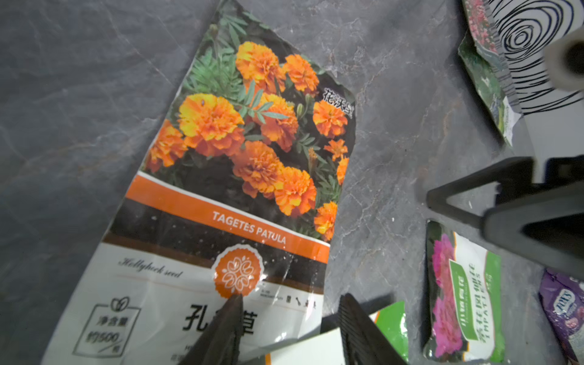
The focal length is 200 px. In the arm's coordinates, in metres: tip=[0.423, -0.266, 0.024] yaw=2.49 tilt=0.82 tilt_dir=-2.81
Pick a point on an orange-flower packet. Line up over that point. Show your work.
Orange-flower packet: at (240, 176)
Where the gripper would land: (276, 291)
Offset right in the picture ≈ -0.021 m
Offset up in the picture ≈ 0.056 m
Picture right, in the arm's axes = (cos(yaw), sin(yaw)) = (cos(2.49), sin(2.49)) = (-0.795, 0.606)
Picture up, in the arm's axes = (-sin(yaw), cos(yaw)) = (-0.606, -0.795)
Move = offset right × picture right + offset up × picture up = -0.021 × (-0.795, 0.606) + 0.056 × (-0.606, -0.795) = (-0.017, -0.057) m
New position = tip + move = (0.423, -0.266) + (-0.017, -0.057) = (0.406, -0.323) m
Length of the move = √((-0.017)² + (-0.057)²) = 0.059 m
Lined up to begin with (within 0.02 m)? 0.059 ≥ 0.02, so no
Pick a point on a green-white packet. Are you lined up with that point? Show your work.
Green-white packet: at (464, 300)
Where the gripper would land: (276, 291)
Offset right in the picture ≈ 0.193 m
Offset up in the picture ≈ -0.034 m
Picture right, in the arm's axes = (cos(yaw), sin(yaw)) = (cos(2.49), sin(2.49)) = (-0.795, 0.606)
Picture up, in the arm's axes = (-sin(yaw), cos(yaw)) = (-0.606, -0.795)
Move = offset right × picture right + offset up × picture up = 0.193 × (-0.795, 0.606) + (-0.034) × (-0.606, -0.795) = (-0.133, 0.144) m
New position = tip + move = (0.423, -0.266) + (-0.133, 0.144) = (0.290, -0.122) m
Length of the move = √((-0.133)² + 0.144²) = 0.196 m
Lined up (within 0.02 m)? 0.196 ≥ 0.02, so no
